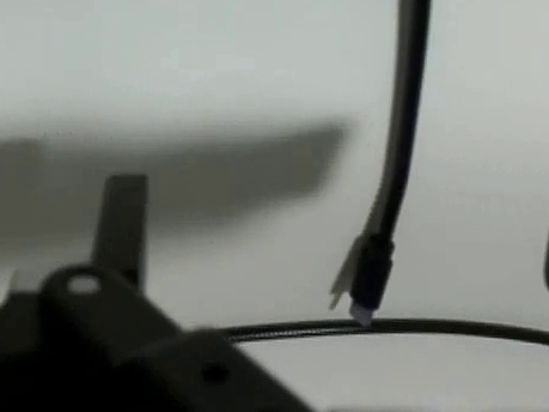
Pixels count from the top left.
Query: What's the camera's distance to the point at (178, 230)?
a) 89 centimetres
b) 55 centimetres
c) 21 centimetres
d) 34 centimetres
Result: c) 21 centimetres
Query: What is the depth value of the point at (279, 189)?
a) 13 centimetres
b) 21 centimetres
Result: b) 21 centimetres
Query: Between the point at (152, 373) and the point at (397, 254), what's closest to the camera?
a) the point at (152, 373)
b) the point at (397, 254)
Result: a) the point at (152, 373)
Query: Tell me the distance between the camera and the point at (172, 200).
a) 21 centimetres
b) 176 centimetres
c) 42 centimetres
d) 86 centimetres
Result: a) 21 centimetres
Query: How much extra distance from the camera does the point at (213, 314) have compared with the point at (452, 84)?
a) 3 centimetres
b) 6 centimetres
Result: a) 3 centimetres
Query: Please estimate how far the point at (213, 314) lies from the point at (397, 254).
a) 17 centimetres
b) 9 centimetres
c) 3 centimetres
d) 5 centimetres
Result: d) 5 centimetres
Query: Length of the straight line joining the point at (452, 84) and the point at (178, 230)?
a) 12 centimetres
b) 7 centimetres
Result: b) 7 centimetres
